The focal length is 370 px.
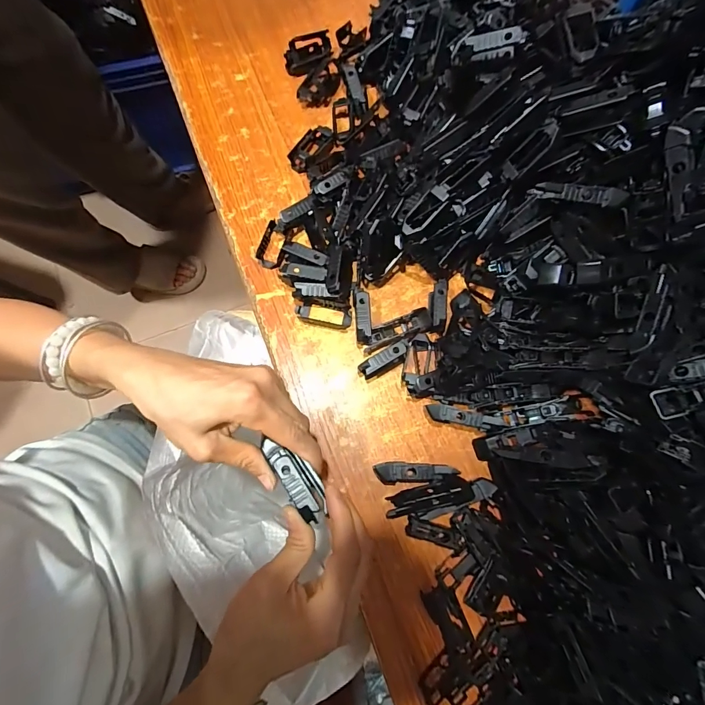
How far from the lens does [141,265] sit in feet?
3.04

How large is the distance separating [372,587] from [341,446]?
4.32 inches

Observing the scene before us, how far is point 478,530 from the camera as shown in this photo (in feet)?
0.97

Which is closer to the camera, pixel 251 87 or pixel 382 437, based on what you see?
pixel 382 437

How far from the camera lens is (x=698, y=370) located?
24.9cm

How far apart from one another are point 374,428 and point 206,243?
0.85 m

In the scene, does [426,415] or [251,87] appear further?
[251,87]

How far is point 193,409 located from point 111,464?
7.84 inches

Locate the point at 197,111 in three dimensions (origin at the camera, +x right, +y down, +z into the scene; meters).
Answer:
(-0.166, -0.259, 0.402)

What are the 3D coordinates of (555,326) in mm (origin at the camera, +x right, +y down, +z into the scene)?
(165, -21, 304)

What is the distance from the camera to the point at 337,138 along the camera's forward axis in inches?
15.24

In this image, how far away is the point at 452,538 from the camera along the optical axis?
11.21 inches

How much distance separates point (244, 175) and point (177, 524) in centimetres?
33.9

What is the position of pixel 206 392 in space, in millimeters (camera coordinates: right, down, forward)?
(-88, 24, 226)

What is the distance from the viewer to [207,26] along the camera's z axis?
0.42 meters

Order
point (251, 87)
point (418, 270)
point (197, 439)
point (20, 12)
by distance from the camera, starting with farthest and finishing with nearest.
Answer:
point (20, 12)
point (251, 87)
point (418, 270)
point (197, 439)

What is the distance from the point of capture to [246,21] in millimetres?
432

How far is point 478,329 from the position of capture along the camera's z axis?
0.32 meters

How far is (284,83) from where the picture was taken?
1.357 ft

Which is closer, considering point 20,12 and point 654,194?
point 654,194

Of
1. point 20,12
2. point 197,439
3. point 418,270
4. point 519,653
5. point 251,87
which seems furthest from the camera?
point 20,12

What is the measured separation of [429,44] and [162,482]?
1.522 feet

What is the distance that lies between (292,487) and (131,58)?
0.97 m
